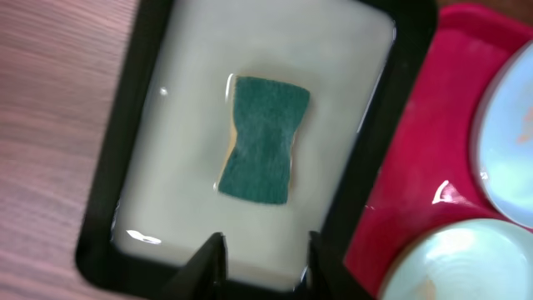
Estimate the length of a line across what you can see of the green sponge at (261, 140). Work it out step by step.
Real span ≈ 8.7 cm
Endpoints: (249, 200), (273, 81)
Span in the image = √((273 − 249)² + (200 − 81)²) = 121 px
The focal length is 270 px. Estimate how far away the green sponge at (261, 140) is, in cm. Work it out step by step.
Depth = focal length × real span / span in the image = 270 × 8.7 / 121 = 19.4 cm
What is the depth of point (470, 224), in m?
0.240
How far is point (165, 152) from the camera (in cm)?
21.5
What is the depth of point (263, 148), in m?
0.195
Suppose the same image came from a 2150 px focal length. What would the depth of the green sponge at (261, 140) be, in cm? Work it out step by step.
Depth = focal length × real span / span in the image = 2150 × 8.7 / 121 = 154.6 cm
